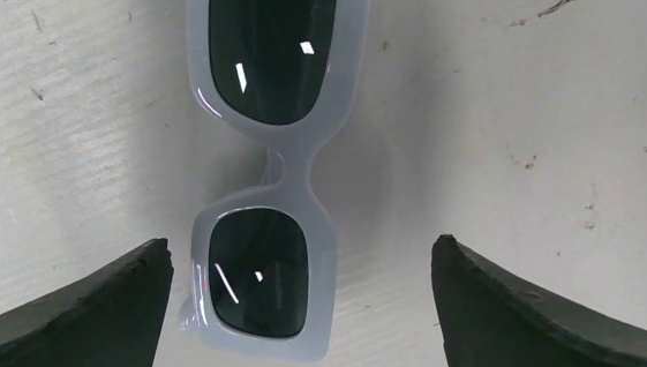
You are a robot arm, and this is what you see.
In this image, the depth of the spot at (152, 24) is roughly fourteen centimetres.
The range from the camera to the spot at (132, 195) is sixteen centimetres.
As far as I can tell, the spot at (174, 105) is fifteen centimetres from the camera.
Given the spot at (158, 85) and the spot at (597, 110), the farther one from the lens is the spot at (597, 110).
